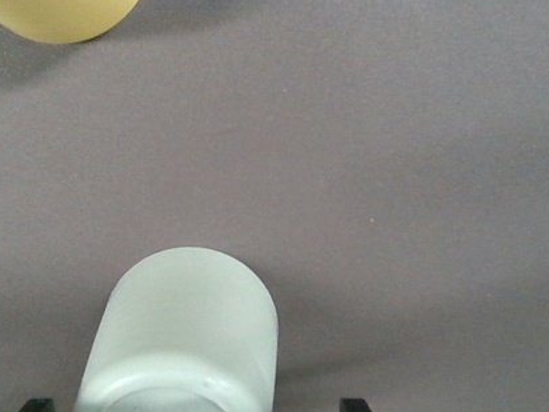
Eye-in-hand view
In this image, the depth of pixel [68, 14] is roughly 163 mm.
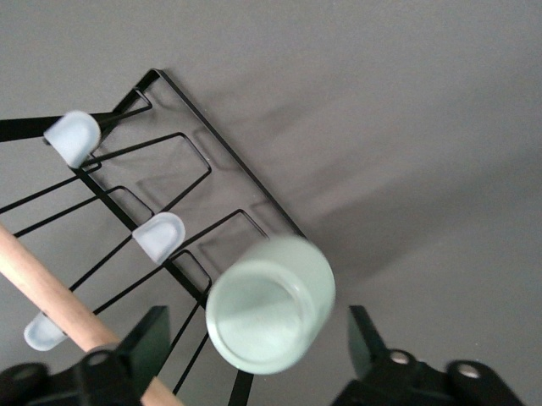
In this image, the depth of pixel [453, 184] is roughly 290 mm.
